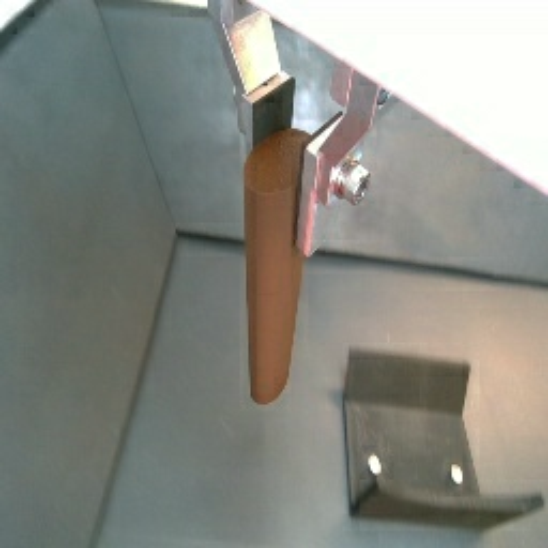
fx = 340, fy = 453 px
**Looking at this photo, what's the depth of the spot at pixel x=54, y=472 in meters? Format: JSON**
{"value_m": 0.250}

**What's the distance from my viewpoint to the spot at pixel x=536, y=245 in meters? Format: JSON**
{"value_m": 0.420}

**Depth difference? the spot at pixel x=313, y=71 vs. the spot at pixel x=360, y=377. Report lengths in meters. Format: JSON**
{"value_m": 0.077}

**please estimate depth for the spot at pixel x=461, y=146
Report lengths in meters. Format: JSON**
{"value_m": 0.406}

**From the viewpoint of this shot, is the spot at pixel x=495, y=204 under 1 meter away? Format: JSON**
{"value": true}

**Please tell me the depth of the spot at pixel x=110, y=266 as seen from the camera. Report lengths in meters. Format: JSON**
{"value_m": 0.331}

